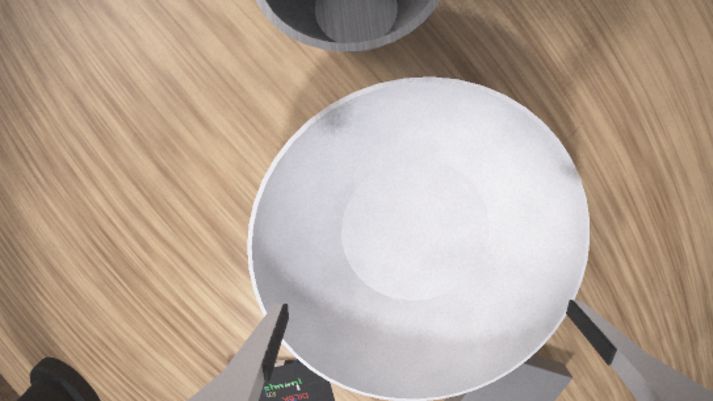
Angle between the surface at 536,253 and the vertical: 47 deg
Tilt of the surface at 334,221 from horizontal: 28 deg
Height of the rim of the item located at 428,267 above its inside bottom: 5 cm
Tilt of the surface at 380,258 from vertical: 90 deg
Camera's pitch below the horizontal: 76 deg
